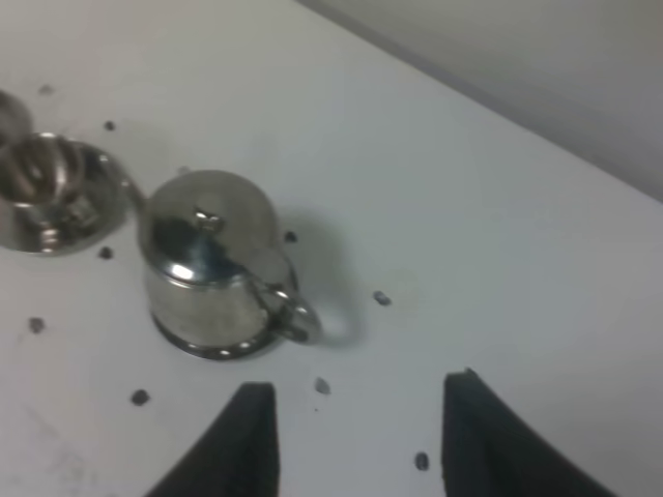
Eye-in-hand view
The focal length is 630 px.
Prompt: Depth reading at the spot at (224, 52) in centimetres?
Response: 51.7 cm

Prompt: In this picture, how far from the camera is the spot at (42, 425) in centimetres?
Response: 36.6 cm

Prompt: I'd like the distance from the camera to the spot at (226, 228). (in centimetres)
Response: 32.4 cm

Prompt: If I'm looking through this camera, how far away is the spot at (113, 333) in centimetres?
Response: 39.4 cm

